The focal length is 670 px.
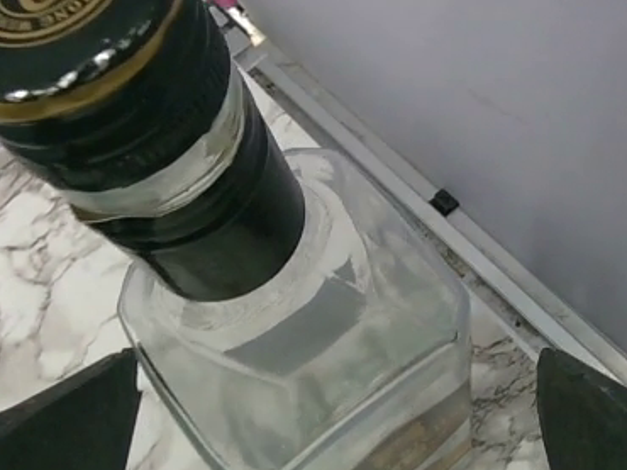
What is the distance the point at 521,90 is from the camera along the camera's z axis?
267 mm

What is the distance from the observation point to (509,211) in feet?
1.161

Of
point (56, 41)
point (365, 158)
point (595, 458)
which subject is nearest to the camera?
point (56, 41)

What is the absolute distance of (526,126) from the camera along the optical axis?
0.928 feet

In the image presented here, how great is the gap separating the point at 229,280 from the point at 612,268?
0.814 feet

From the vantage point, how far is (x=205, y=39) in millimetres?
75

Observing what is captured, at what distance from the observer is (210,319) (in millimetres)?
116

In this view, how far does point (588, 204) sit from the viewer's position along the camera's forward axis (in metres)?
0.281

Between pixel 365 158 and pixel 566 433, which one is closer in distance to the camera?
pixel 566 433

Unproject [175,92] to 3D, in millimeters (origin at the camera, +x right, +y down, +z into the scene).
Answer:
(-14, -15, 73)

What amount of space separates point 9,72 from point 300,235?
54 millimetres

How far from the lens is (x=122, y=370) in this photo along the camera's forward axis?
14.2 cm

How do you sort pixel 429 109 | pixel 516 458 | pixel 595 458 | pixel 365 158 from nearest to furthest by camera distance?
1. pixel 595 458
2. pixel 516 458
3. pixel 429 109
4. pixel 365 158

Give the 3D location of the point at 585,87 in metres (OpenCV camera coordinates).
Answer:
(0.096, -0.052, 0.231)

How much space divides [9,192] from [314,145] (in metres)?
0.202

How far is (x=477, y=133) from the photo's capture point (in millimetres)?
327

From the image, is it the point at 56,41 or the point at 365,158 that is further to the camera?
the point at 365,158

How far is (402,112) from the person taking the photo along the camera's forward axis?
389 mm

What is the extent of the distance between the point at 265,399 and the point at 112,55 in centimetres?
8.2

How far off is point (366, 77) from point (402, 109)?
32mm

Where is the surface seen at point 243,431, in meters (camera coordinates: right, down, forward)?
(-0.014, 0.040, 0.134)

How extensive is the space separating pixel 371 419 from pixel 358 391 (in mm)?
13

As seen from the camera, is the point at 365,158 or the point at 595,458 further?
the point at 365,158
